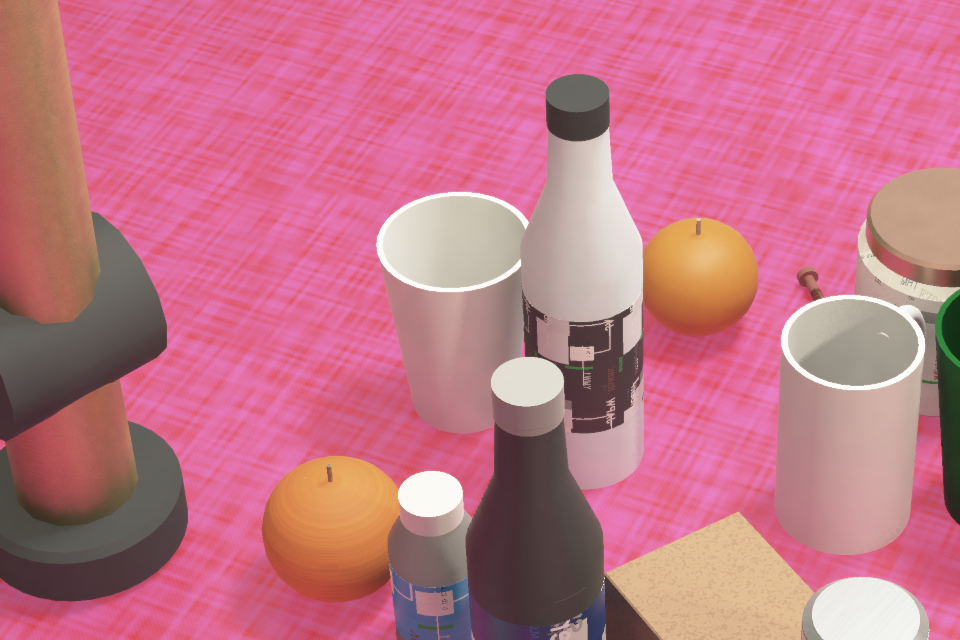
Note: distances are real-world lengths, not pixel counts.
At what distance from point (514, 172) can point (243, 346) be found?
0.210 metres

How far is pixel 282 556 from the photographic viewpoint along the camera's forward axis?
4.176 feet

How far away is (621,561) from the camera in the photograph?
4.323 feet

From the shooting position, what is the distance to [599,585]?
3.750 ft

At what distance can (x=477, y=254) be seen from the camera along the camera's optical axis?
4.554ft

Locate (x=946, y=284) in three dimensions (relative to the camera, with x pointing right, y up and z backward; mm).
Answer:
(234, 18, -1322)

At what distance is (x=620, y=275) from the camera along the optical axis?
1270mm

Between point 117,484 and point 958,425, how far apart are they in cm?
41.3

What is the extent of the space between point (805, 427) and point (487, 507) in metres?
0.217

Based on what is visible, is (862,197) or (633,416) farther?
(862,197)

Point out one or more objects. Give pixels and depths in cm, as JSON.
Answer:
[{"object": "bottle", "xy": [430, 560], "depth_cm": 122.2}, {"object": "bolt", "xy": [810, 281], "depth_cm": 145.9}]

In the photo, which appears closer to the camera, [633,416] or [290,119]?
[633,416]

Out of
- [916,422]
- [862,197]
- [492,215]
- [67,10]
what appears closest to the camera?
[916,422]

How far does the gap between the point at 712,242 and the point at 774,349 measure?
0.234 feet

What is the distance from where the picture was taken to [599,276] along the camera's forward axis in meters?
1.265

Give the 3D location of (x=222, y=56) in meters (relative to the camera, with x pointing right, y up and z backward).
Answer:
(-0.162, 0.166, -1.660)

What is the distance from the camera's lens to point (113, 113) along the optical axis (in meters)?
1.620

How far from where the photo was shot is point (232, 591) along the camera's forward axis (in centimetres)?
131.4
